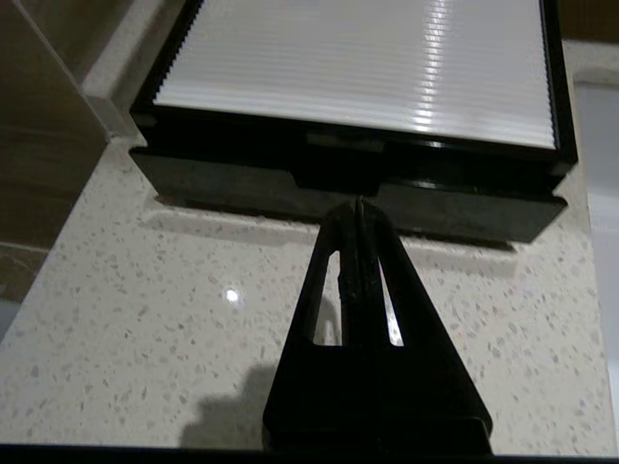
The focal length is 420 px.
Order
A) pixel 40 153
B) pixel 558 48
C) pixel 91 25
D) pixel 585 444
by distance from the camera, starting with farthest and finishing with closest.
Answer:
1. pixel 40 153
2. pixel 91 25
3. pixel 558 48
4. pixel 585 444

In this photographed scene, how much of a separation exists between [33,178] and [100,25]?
0.581 feet

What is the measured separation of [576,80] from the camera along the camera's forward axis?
309 mm

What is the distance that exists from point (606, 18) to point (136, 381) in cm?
42.1

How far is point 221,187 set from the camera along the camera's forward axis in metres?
0.229

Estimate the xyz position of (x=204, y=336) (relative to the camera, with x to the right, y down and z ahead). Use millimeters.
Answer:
(-56, 55, 222)

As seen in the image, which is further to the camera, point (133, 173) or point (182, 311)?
point (133, 173)

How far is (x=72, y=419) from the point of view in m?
0.207

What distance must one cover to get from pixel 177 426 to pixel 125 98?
0.655ft

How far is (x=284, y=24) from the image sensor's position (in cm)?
23.6

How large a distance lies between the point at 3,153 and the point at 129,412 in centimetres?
25.4

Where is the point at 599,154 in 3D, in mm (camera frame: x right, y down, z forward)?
(250, -66, 354)

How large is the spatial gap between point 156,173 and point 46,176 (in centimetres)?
19.7

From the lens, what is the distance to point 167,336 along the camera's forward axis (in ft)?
0.734

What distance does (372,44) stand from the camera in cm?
22.5

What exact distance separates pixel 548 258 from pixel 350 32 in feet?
0.551

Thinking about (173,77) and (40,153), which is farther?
(40,153)

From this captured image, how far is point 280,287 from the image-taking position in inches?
9.19

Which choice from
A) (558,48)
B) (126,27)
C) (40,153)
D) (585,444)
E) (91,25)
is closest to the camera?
(585,444)

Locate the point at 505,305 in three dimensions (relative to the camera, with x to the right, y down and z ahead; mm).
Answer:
(105, 39, 222)

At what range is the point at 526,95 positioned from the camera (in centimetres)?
20.3

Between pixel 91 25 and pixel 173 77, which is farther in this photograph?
pixel 91 25

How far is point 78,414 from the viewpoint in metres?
0.207
